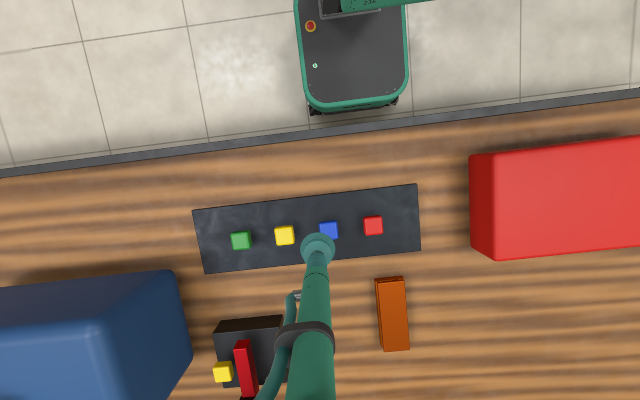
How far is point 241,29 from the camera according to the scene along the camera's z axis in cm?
133.0

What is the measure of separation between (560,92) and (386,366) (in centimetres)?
172.8

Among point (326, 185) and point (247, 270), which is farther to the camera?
point (247, 270)

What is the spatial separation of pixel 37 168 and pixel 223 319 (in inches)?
21.48

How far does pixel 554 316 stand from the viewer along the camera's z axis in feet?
1.971

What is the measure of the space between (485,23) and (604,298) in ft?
4.615

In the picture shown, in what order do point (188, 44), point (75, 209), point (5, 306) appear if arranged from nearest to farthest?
point (5, 306) → point (75, 209) → point (188, 44)

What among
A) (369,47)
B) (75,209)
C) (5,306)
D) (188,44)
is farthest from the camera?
(188,44)

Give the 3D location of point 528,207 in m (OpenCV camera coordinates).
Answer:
(0.403, 0.014, 0.468)

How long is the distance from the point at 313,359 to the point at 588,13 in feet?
7.056

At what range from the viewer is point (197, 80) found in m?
1.375

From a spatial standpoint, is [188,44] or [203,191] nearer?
[203,191]

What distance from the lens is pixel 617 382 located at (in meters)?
0.628

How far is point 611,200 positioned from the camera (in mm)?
464

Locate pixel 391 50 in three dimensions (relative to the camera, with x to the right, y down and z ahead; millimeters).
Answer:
(324, -677, 1096)

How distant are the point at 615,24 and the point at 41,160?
10.971 feet

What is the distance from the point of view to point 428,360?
0.625 m

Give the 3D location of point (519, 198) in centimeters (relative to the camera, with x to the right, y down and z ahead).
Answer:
(38.3, -0.3, 46.5)

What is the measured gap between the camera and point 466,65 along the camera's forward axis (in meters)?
1.343

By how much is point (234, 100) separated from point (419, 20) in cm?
110.7

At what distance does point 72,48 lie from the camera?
135.7cm

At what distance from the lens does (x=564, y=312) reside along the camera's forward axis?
0.599 metres

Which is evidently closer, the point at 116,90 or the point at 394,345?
the point at 394,345
